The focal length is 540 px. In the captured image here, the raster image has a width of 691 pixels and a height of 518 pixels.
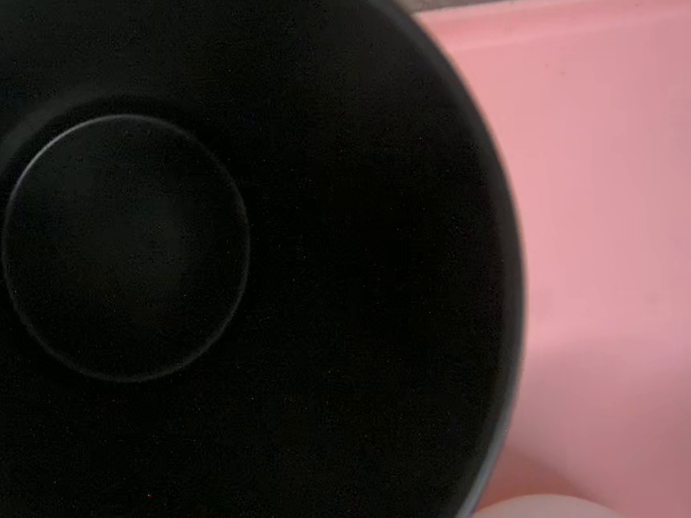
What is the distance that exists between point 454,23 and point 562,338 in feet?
0.332

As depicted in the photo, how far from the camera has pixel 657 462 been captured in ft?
0.758

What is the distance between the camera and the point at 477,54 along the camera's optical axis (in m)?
0.187

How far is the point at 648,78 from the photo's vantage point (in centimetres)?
21.4

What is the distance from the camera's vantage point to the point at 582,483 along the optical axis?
0.219 meters

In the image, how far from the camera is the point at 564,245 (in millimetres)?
208

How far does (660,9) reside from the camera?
0.210 m

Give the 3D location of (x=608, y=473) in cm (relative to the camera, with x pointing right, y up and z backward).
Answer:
(8.0, -6.6, -22.3)

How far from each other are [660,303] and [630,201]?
3.4 cm

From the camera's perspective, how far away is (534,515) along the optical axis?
191 millimetres

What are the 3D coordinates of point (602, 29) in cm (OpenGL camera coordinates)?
(7.4, 6.8, -20.4)

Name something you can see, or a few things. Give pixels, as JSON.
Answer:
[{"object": "black cup", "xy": [158, 294]}]

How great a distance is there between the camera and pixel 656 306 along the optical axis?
22.5 cm
